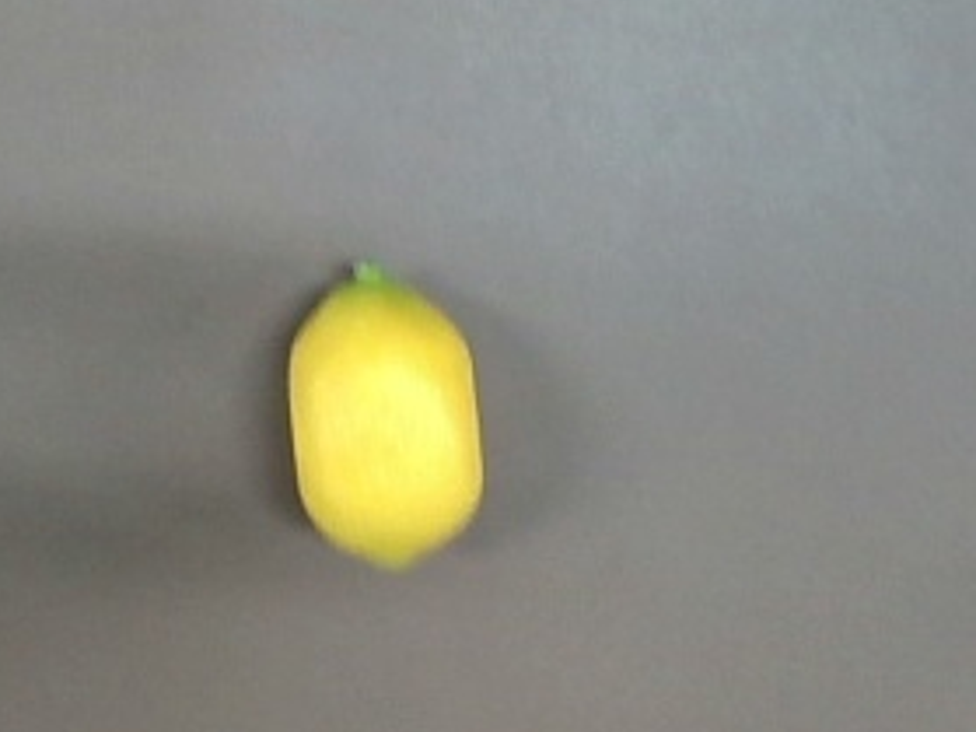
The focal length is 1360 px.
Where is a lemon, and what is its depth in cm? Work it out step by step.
Pixel: (383, 408)
Endpoints: (369, 263), (399, 566)
Size in pixels = √((399 - 369)² + (566 - 263)²) = 304 px
Real size ≈ 9.2 cm
Distance from the camera = focal length · real size / size in pixels = 1360 · 9.2 / 304 = 41.2 cm
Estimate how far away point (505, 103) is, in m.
0.43
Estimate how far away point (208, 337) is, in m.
0.45
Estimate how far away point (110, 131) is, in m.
0.43
